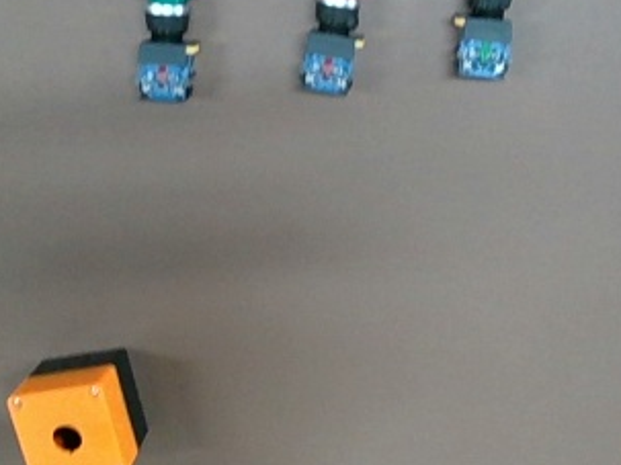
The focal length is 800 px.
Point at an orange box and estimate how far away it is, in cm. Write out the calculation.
Location: (76, 412)
Edge pixels: (18, 438), (140, 404)
Size in pixels = sqrt((140 - 18)^2 + (438 - 404)^2) = 127 px
Actual size: about 9.0 cm
Depth = focal length * actual size / size in pixels = 800 * 9.0 / 127 = 56.7 cm
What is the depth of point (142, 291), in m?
0.611
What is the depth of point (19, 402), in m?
0.568
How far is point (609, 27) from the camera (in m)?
0.552
